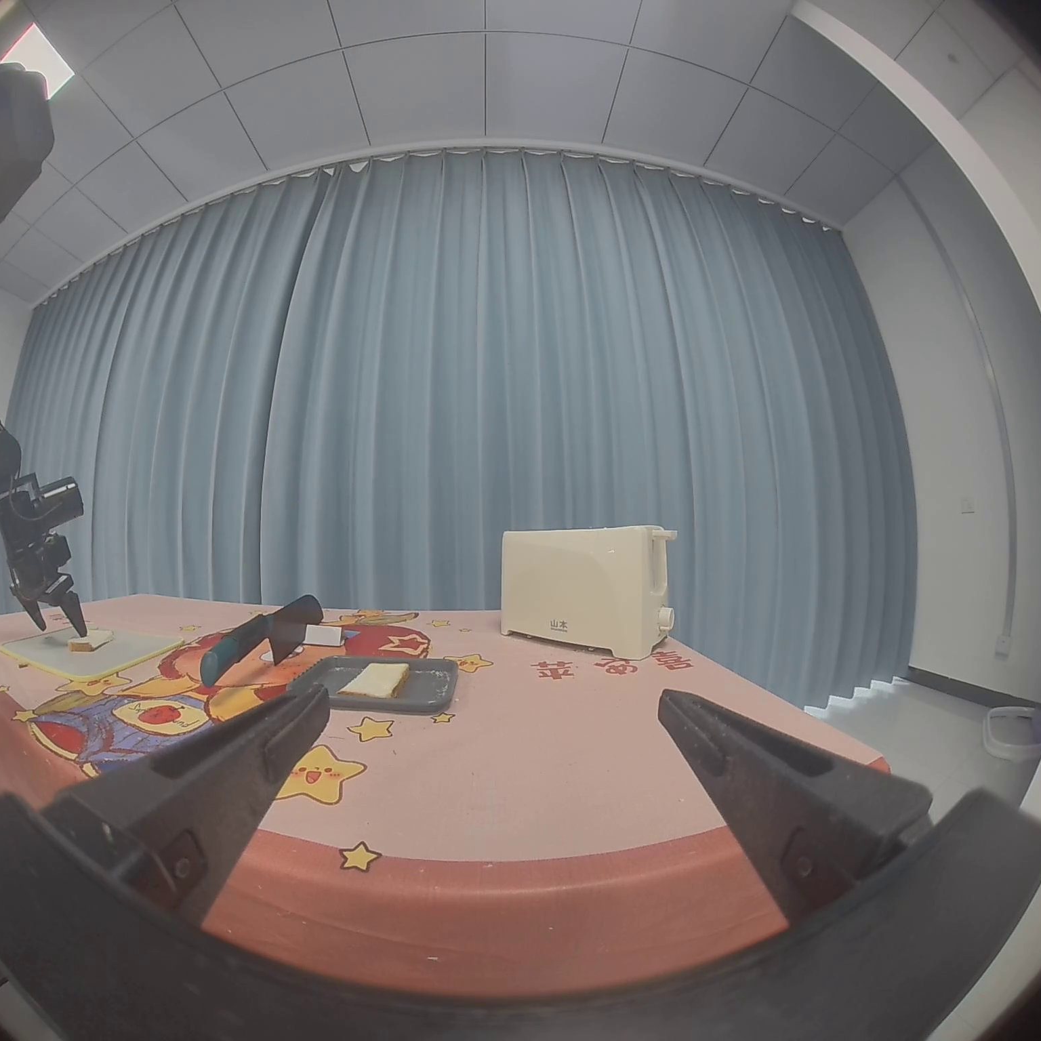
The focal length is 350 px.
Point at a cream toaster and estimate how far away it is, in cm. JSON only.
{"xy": [583, 589], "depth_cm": 43.4}
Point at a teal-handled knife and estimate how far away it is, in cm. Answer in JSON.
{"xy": [253, 636], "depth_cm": 31.0}
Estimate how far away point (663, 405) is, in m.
1.251
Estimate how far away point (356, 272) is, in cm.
125.3
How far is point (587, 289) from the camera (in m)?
1.253
